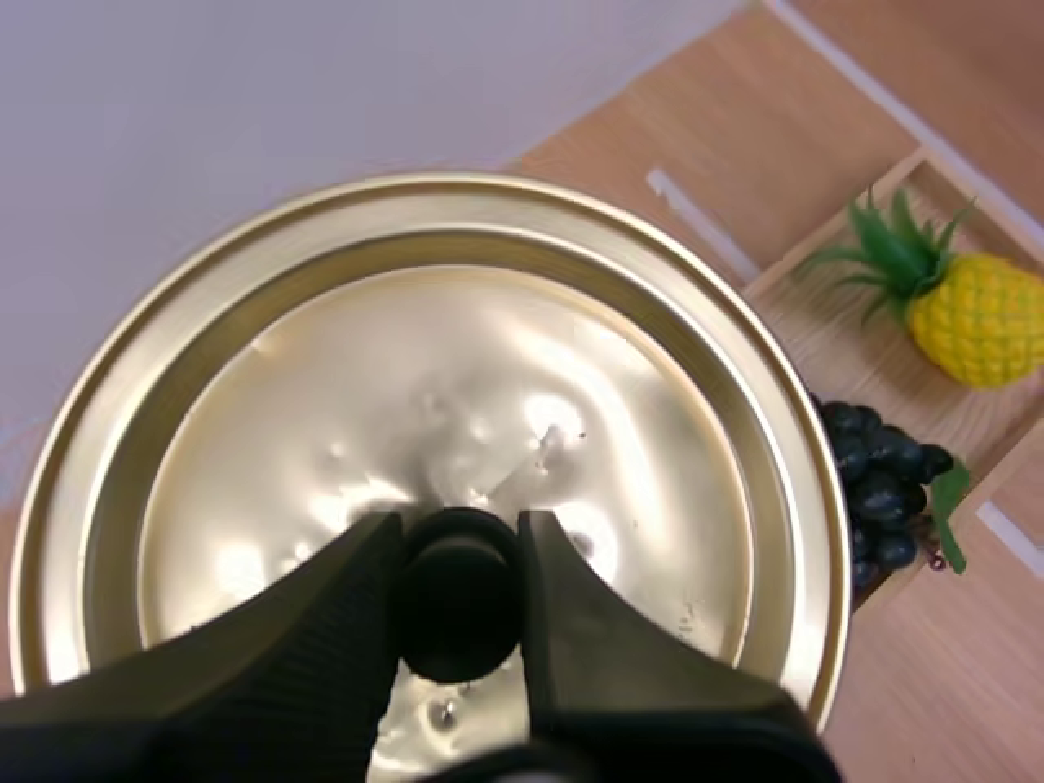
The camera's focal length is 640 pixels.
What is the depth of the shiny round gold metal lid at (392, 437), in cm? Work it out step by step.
Actual size ≈ 17.5 cm
Opposite edges: (58, 422), (828, 458)
Size in pixels = sqrt((828 - 58)^2 + (458 - 422)^2) = 771 px
Distance = focal length * actual size / size in pixels = 640 * 17.5 / 771 = 14.5 cm
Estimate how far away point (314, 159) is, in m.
0.369
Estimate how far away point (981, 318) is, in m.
0.305
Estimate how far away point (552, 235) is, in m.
0.154
